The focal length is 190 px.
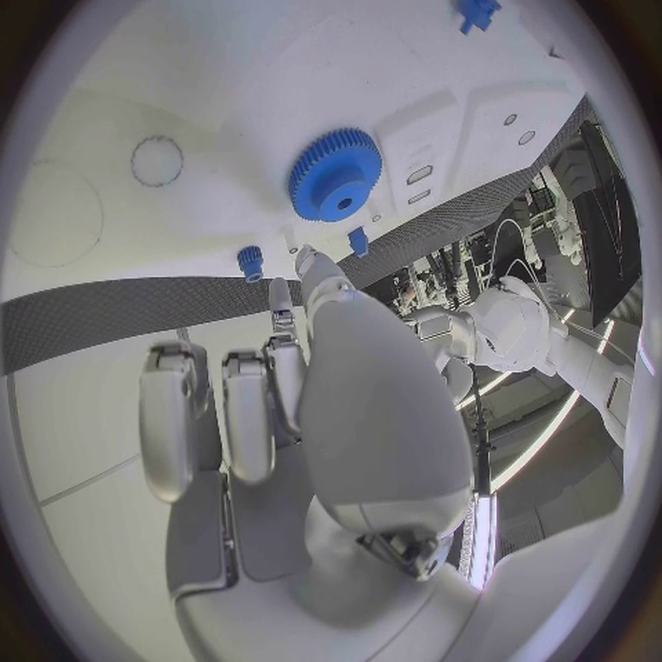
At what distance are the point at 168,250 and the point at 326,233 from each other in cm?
14.2

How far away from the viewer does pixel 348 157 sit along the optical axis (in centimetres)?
8.5

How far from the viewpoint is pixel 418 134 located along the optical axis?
0.09 meters

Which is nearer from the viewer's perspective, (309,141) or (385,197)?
(309,141)

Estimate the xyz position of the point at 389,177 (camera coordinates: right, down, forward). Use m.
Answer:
(0.050, -0.095, 0.122)

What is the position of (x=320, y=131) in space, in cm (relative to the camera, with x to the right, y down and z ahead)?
(-0.2, -8.2, 7.5)

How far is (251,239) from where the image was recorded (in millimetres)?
139

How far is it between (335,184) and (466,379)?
224 mm

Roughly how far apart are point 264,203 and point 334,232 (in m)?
0.09

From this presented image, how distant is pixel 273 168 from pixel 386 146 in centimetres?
7.1

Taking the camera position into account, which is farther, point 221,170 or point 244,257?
point 244,257

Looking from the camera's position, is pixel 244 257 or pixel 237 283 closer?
pixel 244 257

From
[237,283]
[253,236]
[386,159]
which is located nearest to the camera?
[386,159]

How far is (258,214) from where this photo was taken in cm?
11.6

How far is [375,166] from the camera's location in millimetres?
95

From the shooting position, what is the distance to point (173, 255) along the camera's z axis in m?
0.10

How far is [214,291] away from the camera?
0.19 metres

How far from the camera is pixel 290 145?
7.7 centimetres

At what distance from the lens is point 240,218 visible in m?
0.11

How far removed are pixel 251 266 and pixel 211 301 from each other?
9.4cm

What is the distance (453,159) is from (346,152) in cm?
10.7

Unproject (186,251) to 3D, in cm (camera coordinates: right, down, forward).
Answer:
(-9.9, -4.5, 10.8)

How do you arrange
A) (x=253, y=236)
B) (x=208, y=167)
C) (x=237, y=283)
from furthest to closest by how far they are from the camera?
(x=237, y=283), (x=253, y=236), (x=208, y=167)
